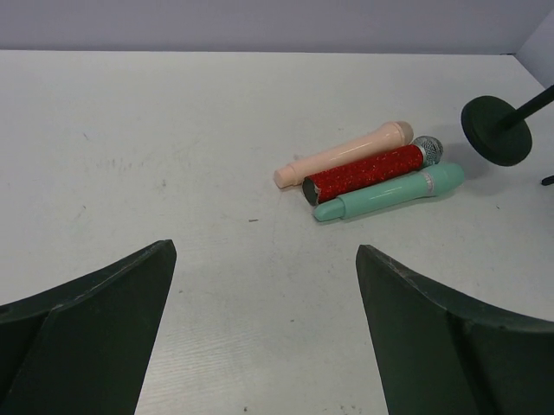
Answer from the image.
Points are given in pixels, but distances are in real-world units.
Query: What distance separates pixel [126, 150] from pixel [211, 274]?
Result: about 21.2 centimeters
Query: Which is closer to where the photo was taken from, pixel [223, 162] or pixel [211, 274]?
Result: pixel [211, 274]
Query: Estimate how far from the lens pixel [79, 80] is.
Result: about 51.1 centimeters
Query: How far away does pixel [255, 60] sit from the point where this was shot?
Result: about 61.0 centimeters
Query: Tell me how far into the scene pixel [393, 182] sits, measured from the camera.
Result: about 46.4 centimeters
Query: What's the depth of pixel [18, 87] in this frame?
Result: about 48.3 centimeters
Query: Give the depth of pixel [126, 150] relative to the camera.
Result: about 45.6 centimeters
